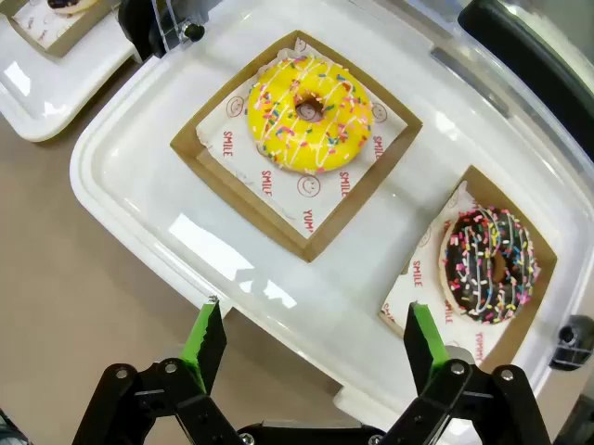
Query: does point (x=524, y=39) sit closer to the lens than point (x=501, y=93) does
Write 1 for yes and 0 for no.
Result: 1
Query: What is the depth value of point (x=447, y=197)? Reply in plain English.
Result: Maybe 267mm.
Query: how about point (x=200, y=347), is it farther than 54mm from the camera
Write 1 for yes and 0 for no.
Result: 1
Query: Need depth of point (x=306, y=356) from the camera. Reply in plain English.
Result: The camera is 224mm from point (x=306, y=356).
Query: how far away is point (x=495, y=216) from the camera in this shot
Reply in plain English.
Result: The camera is 234mm from point (x=495, y=216).
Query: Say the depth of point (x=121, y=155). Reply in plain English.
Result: Maybe 234mm.
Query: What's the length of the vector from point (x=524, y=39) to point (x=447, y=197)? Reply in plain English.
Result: Close to 210mm.
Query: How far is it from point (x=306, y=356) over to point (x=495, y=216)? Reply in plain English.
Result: That's roughly 180mm.
